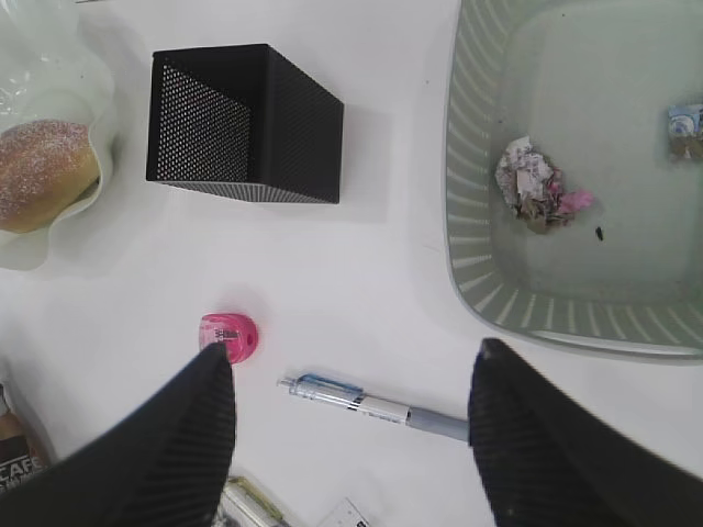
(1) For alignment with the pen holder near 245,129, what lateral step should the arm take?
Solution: 6.9 cm left
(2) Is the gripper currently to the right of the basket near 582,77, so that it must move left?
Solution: no
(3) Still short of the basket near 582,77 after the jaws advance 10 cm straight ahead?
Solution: yes
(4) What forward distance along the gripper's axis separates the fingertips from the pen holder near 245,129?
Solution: 28.8 cm
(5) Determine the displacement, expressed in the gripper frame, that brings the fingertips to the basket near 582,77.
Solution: 14.5 cm right, then 2.9 cm up, then 23.5 cm forward
